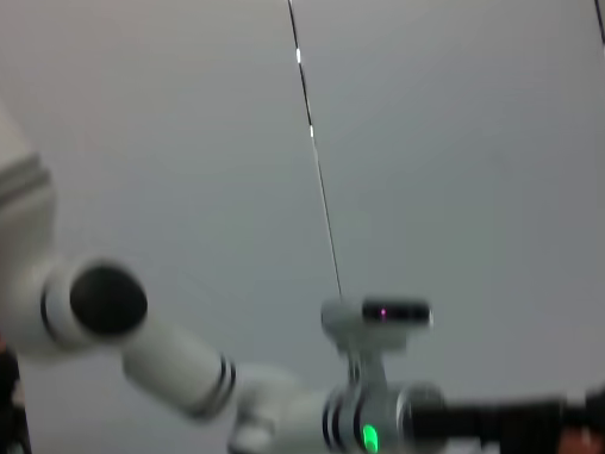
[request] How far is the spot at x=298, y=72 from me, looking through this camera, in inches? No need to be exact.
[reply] 35 inches.
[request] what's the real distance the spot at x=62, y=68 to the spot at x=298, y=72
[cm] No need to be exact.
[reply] 27 centimeters.
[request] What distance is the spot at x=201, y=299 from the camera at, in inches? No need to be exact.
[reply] 34 inches.
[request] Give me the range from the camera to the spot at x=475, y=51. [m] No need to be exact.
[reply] 0.93 meters.
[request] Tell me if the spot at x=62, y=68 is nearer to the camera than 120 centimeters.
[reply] Yes.
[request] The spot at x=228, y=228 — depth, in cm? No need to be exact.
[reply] 87 centimeters.
